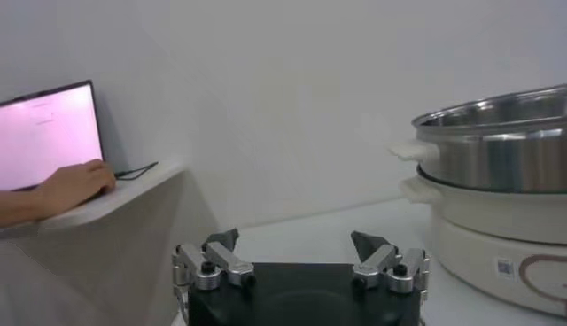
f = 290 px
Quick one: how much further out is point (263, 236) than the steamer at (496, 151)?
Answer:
387 millimetres
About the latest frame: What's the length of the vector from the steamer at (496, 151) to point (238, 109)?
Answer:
542 millimetres
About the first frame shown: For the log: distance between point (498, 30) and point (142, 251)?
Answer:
1026 millimetres
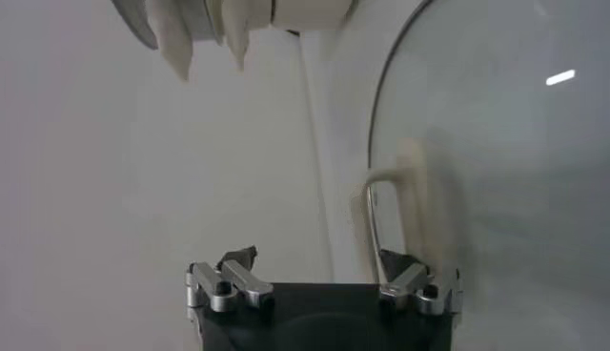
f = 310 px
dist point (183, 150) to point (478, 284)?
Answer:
518 millimetres
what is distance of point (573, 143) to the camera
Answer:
132 millimetres
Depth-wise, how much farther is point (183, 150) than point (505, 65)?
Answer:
417 millimetres
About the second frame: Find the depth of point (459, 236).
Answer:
242 millimetres
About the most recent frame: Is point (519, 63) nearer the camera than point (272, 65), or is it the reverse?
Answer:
point (519, 63)
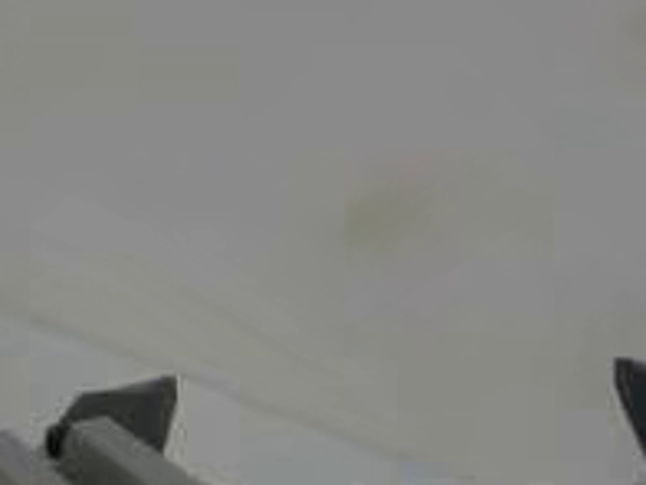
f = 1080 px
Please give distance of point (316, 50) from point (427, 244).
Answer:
138 millimetres
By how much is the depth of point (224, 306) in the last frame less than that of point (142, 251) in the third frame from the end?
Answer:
136 millimetres
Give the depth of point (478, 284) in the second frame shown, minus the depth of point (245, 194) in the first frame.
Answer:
-557 millimetres
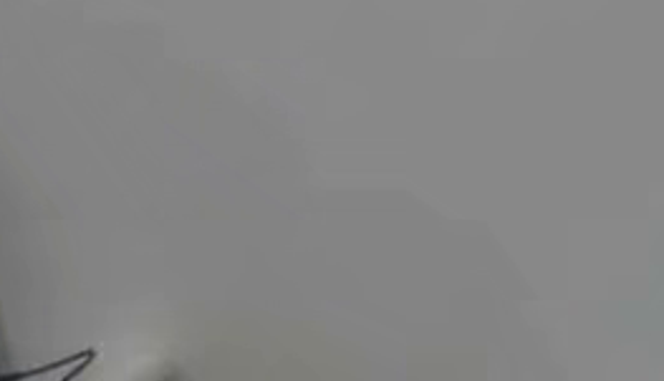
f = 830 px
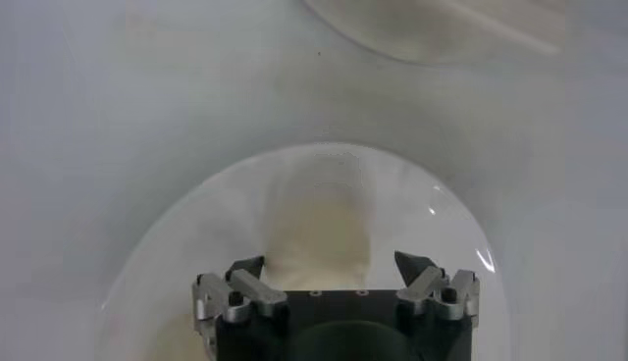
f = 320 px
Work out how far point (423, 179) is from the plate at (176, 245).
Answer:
187 millimetres
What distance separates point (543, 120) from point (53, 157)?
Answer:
412 millimetres
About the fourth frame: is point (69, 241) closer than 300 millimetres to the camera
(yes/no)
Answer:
no
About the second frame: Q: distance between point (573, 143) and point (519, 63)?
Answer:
46 millimetres
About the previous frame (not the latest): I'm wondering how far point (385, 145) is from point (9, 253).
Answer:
366 millimetres
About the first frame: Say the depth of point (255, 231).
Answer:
725 millimetres
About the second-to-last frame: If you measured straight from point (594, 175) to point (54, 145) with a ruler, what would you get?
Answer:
470 millimetres
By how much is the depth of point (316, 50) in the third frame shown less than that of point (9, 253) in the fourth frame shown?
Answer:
121 millimetres
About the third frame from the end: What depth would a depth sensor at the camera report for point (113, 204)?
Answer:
665 millimetres
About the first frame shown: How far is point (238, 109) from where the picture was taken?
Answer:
712 millimetres
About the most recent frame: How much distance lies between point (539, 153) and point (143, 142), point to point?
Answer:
350 millimetres
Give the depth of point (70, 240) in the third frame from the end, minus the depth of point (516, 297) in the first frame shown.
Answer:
333 millimetres
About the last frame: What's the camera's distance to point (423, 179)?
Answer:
255 millimetres
